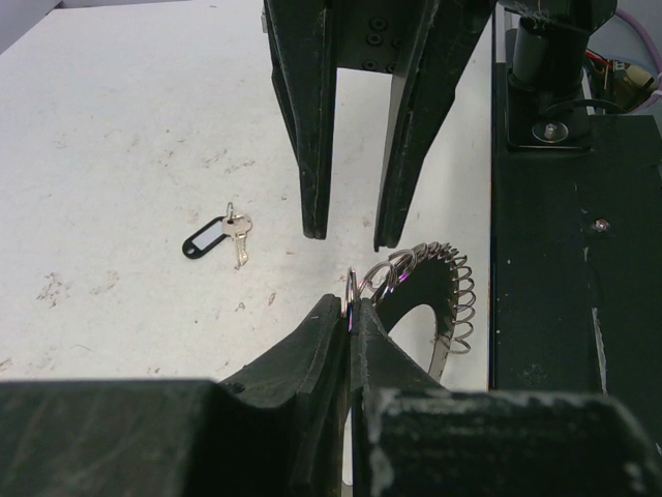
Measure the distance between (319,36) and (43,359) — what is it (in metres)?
0.33

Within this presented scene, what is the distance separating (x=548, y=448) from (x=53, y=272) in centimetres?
44.5

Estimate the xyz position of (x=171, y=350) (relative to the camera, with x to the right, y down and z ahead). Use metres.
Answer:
(-0.113, 0.073, 0.327)

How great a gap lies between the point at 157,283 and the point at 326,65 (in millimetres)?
281

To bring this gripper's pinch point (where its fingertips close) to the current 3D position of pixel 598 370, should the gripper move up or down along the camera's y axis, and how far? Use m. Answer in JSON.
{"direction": "down", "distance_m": 0.055}

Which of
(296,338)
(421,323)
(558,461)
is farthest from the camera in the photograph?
(421,323)

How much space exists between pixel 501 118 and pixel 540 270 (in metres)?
0.17

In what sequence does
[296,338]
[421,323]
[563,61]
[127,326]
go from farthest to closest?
[563,61] > [127,326] > [421,323] > [296,338]

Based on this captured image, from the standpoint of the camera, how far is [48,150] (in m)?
0.51

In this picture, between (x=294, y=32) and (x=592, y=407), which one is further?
(x=294, y=32)

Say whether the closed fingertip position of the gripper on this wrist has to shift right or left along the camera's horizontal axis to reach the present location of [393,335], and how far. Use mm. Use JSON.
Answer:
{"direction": "right", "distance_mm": 37}

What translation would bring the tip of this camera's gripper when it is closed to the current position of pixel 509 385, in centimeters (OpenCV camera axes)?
(10.3, 6.5, 11.6)

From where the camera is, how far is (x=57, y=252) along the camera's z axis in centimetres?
41.2

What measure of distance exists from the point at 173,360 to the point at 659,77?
0.49 m

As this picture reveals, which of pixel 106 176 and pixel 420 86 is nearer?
pixel 420 86

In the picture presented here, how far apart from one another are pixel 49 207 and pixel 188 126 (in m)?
0.16

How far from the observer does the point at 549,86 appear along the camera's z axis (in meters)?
0.40

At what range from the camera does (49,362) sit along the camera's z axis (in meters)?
0.34

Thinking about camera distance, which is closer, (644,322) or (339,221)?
(644,322)

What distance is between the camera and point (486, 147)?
39.3 cm

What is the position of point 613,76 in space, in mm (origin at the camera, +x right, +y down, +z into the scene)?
(284, -173, 428)

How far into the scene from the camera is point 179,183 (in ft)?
1.44

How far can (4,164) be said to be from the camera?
0.51 meters

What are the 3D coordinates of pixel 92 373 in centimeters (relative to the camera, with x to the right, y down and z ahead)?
(-16.9, 8.9, 32.7)

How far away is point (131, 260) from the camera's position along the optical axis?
38.8 cm

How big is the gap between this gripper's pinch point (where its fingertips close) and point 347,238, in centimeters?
21.1

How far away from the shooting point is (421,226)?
35.3 cm
